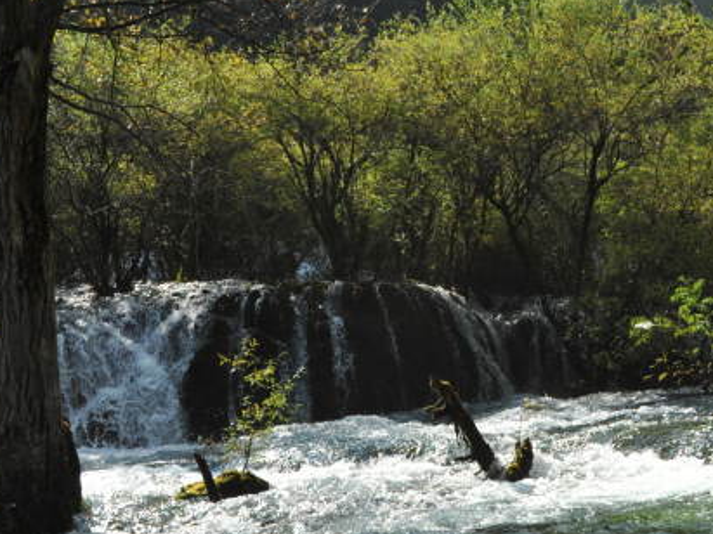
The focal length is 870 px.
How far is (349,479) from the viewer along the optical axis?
10547 millimetres

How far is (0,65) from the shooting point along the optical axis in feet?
25.2

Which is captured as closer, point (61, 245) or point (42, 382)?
point (42, 382)

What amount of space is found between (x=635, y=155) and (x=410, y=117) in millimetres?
6613

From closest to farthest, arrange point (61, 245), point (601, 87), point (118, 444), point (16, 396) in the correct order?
point (16, 396), point (118, 444), point (601, 87), point (61, 245)

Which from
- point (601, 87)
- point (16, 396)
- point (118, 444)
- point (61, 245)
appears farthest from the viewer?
point (61, 245)

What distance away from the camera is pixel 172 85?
2481 centimetres

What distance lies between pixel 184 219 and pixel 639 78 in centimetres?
1463

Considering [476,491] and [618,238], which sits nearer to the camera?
[476,491]

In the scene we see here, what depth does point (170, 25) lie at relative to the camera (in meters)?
10.4

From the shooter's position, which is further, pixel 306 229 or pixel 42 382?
pixel 306 229

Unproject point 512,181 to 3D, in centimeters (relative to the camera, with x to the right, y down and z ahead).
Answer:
(503, -273, 2753)

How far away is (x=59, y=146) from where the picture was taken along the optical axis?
23.8 metres

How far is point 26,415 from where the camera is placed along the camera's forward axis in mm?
8022

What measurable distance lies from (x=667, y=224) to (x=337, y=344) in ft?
33.3

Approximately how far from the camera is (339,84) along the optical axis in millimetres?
24785

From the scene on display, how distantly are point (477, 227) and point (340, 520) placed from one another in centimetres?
2195

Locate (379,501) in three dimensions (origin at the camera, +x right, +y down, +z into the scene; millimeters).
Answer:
(262, 2441, 9054)

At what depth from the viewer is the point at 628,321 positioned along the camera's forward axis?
2168 cm

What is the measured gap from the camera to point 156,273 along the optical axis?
34.2m

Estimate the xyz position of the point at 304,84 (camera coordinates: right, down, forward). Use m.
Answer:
(-1.22, -4.90, 24.63)

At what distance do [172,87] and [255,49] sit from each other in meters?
16.7

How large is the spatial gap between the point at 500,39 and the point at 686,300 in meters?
16.7
